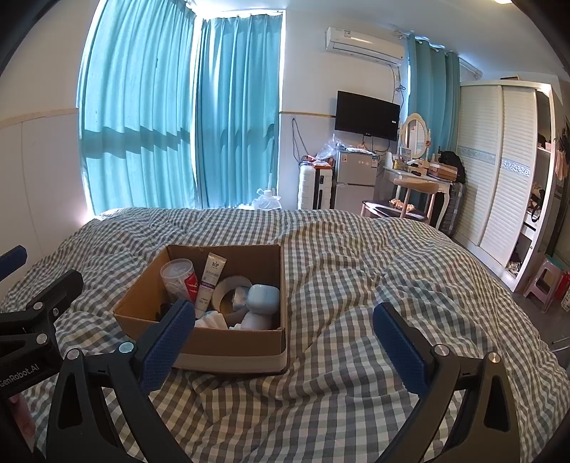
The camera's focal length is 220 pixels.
Q1. From the camera, how far is the surface at x=138, y=304, in m? Digits only.
A1. 0.26

Q2. From the camera, how far is the surface at x=404, y=353, in m? Digits only.
A2. 0.07

Q3. What's the depth to the surface at x=320, y=116, in m? Digits only.
A3. 2.01

